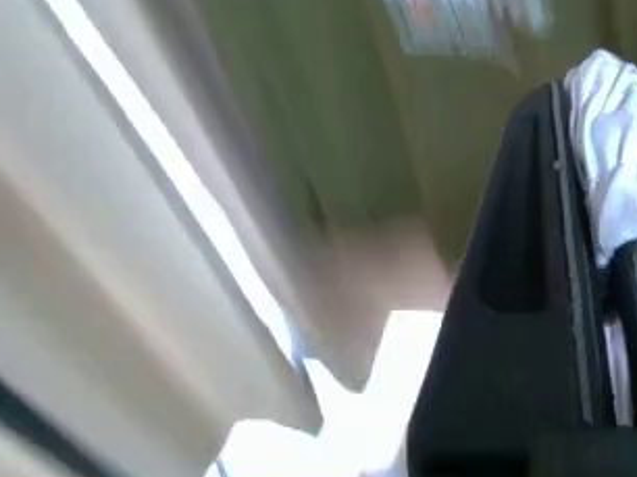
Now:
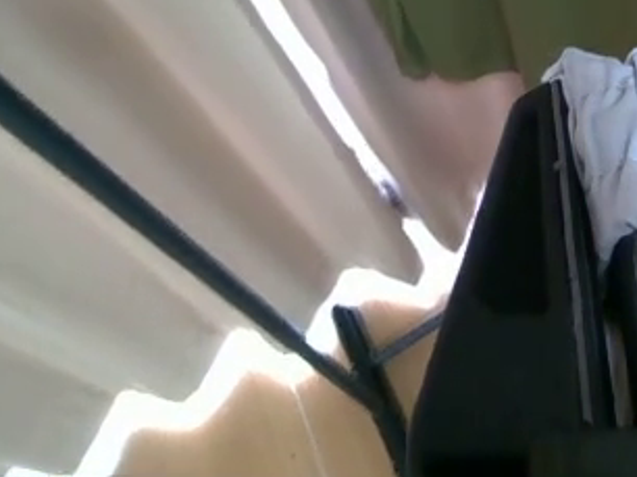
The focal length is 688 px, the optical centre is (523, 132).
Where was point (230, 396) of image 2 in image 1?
out of view
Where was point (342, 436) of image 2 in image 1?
out of view
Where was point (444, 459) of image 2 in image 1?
on the gripper
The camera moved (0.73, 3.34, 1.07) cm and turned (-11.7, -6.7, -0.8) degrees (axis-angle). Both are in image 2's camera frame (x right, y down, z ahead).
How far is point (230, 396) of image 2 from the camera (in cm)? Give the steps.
Same point in image 1: out of view, so can't triangulate
Depth ≈ 103.7 cm
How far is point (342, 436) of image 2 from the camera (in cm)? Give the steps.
Same point in image 1: out of view, so can't triangulate
Depth ≈ 97.6 cm
